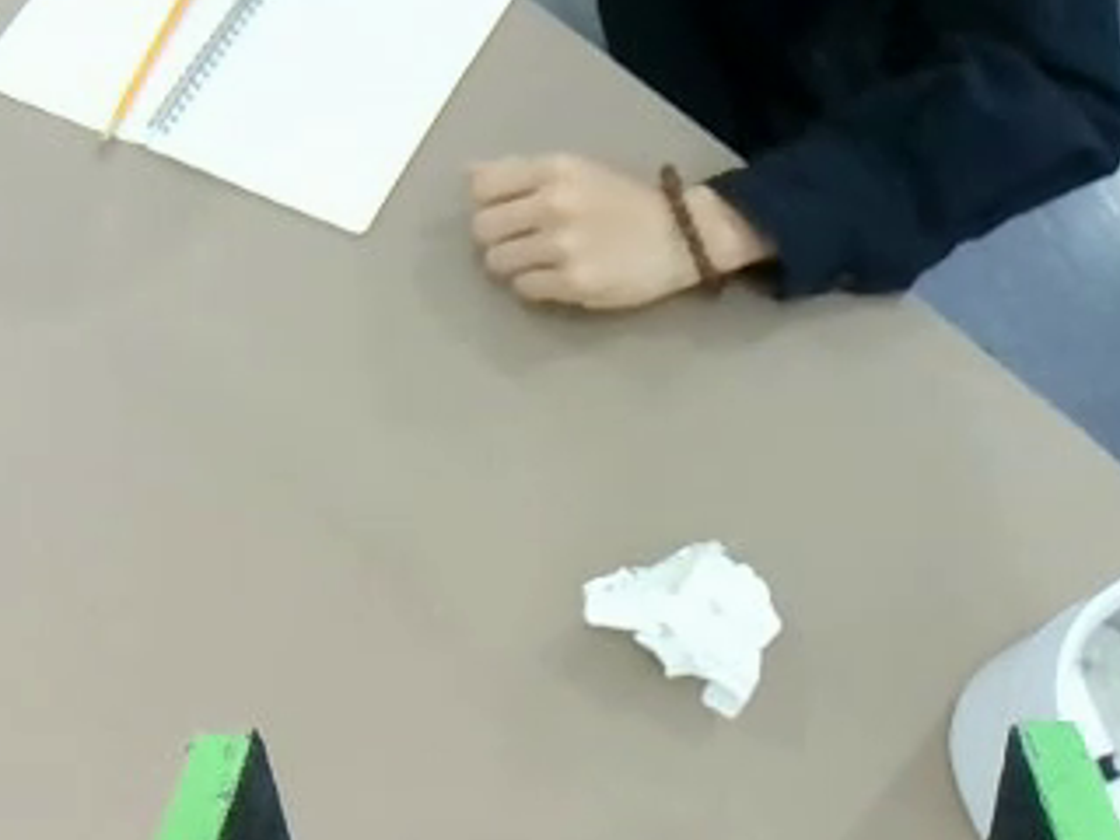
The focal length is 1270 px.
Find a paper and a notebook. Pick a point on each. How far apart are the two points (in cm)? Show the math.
Paper: pixel (698, 610), depth: about 57.2 cm
Notebook: pixel (334, 26), depth: about 68.2 cm
Gap in the image plane: about 38.7 cm
Depth gap = 68.2 - 57.2 = 11.0 cm
Straight-line distance = sqrt(gap in the image plane^2 + depth gap^2) = sqrt(38.7^2 + 11.0^2) = 40.2 cm
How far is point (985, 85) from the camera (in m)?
0.64
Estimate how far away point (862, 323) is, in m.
0.68
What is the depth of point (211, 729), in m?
0.54
